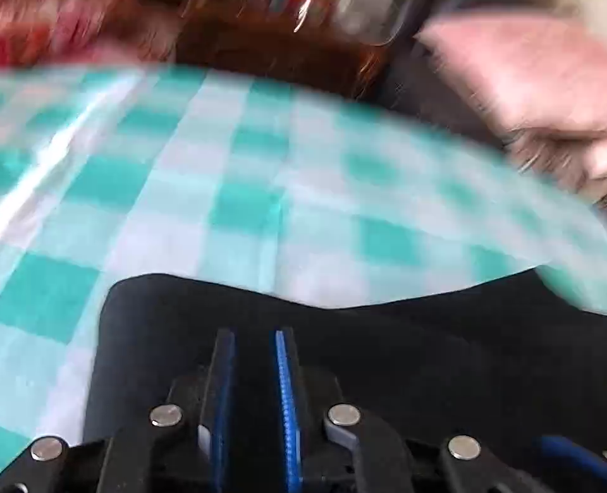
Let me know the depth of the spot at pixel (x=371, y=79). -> 38.7 inches
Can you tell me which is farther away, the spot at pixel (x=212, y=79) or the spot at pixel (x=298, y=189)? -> the spot at pixel (x=212, y=79)
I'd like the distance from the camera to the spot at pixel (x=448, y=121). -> 26.0 inches
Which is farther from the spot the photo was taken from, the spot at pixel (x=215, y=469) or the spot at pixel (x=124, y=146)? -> the spot at pixel (x=124, y=146)
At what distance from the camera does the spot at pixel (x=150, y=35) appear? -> 33.9 inches
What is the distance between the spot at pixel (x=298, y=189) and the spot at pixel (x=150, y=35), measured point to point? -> 33.0 inches
